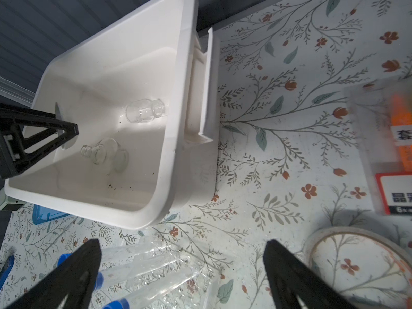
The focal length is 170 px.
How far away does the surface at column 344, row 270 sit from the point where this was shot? 213 millimeters
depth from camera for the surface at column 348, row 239 219 millimeters
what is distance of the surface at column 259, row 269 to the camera 240 millimeters
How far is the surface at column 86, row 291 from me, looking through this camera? 75 millimeters
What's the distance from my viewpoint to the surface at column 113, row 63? 276 millimeters
